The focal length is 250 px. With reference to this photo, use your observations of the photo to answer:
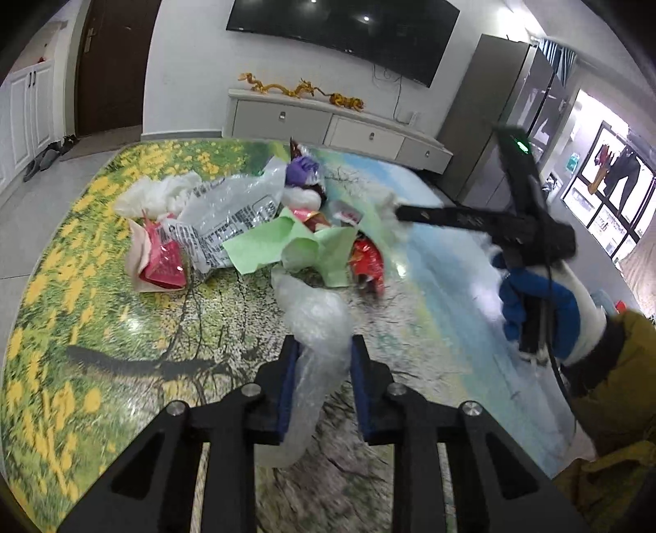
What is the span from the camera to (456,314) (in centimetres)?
22.9

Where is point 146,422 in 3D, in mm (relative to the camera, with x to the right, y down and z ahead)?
(-100, 82, 97)

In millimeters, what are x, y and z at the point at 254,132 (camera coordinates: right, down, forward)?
(-407, -838, 1263)

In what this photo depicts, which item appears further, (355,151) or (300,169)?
(355,151)

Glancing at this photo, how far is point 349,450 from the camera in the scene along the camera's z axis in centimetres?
12.2

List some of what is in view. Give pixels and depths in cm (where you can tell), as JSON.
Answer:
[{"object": "silvery printed wrapper", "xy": [230, 217], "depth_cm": 19.1}, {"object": "shiny red wrapper", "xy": [367, 263], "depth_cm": 20.6}, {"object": "long bubbly bag", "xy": [316, 328], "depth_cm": 11.4}, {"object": "glossy table", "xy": [82, 328]}, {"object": "small purple wad", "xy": [304, 170], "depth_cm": 24.7}]

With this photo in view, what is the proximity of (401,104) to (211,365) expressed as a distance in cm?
219.8

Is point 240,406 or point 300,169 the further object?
point 300,169

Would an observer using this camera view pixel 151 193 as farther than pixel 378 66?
No

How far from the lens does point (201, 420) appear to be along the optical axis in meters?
0.06

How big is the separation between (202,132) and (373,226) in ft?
5.50

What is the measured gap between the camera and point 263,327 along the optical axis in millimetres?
165

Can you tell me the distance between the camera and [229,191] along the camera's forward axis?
0.613ft

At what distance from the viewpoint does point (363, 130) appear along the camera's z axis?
1.47m

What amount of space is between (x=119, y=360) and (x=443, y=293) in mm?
288

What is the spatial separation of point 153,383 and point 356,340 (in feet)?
0.40

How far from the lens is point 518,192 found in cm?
14.4

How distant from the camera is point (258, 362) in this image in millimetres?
146
